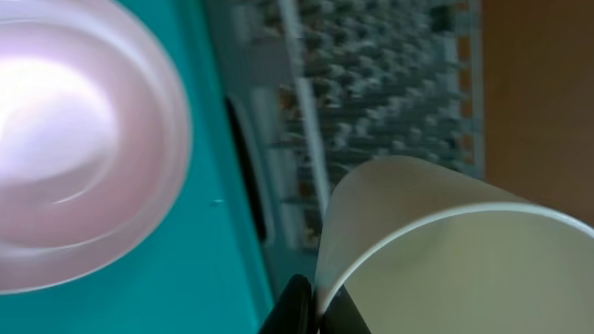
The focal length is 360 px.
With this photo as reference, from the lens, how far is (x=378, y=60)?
49.6 cm

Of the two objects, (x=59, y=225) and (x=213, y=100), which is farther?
(x=213, y=100)

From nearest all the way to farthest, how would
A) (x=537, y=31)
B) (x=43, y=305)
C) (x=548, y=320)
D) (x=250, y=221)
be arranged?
(x=548, y=320) → (x=43, y=305) → (x=250, y=221) → (x=537, y=31)

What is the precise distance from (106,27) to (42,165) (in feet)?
0.313

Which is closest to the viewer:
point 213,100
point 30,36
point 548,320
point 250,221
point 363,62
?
point 548,320

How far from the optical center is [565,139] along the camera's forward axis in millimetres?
726

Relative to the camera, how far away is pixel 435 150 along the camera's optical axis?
65.0 cm

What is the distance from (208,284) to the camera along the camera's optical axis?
1.082ft

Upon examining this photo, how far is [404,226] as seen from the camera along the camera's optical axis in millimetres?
75

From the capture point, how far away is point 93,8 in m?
0.224

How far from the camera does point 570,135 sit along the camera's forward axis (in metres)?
0.719

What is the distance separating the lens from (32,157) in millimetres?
223

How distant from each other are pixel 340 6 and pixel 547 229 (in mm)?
389

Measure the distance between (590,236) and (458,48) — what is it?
617mm

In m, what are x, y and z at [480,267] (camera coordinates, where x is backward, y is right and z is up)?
(-0.121, 0.065, -0.036)

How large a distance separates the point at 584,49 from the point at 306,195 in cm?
70.0

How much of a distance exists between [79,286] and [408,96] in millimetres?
505

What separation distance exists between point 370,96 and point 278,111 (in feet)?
0.769

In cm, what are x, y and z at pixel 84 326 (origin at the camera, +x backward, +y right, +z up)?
(-25.5, -14.9, -11.2)

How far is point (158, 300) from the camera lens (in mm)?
295

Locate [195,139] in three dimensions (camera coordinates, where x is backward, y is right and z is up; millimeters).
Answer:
(-312, -87, 24)

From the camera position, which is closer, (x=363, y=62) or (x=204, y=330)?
(x=204, y=330)

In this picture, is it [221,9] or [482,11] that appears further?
[482,11]
